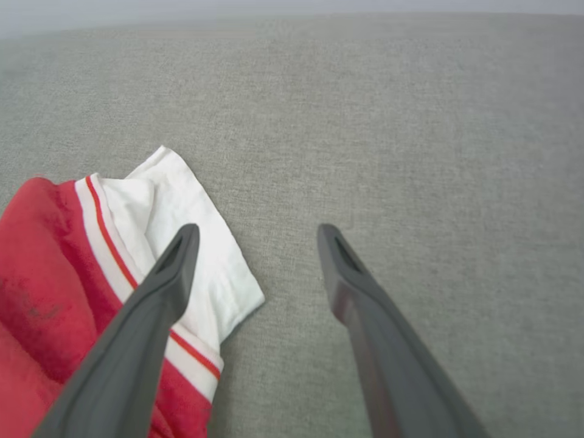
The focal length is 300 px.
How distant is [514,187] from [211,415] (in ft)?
0.724

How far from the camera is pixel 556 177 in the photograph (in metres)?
0.199

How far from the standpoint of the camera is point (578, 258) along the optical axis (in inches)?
6.98

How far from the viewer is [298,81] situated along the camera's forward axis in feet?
0.807

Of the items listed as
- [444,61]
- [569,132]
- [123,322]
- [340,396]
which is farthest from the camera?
[444,61]

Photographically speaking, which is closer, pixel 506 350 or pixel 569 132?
pixel 506 350

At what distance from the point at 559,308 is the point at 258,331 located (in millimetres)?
159

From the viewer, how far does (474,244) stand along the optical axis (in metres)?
0.181

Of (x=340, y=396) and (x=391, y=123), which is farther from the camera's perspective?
(x=391, y=123)

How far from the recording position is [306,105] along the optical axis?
0.232 m

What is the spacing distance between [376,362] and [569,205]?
7.72 inches

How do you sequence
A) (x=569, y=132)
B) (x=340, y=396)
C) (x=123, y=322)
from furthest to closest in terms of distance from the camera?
(x=569, y=132) > (x=340, y=396) > (x=123, y=322)

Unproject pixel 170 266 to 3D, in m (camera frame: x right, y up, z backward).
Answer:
(-0.036, -0.014, -0.084)

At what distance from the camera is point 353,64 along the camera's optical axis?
0.254 meters

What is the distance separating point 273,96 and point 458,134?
0.137 meters

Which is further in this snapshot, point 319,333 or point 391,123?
point 391,123

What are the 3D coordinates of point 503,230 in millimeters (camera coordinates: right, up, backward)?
(121, -6, -184)

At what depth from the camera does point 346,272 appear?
0.284ft

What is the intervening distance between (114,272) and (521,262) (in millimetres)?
227

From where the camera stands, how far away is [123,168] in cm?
21.3

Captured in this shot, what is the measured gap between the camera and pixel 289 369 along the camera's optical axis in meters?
0.155

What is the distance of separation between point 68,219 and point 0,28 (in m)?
0.703

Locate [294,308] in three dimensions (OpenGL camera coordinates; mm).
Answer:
(1, -50, -167)
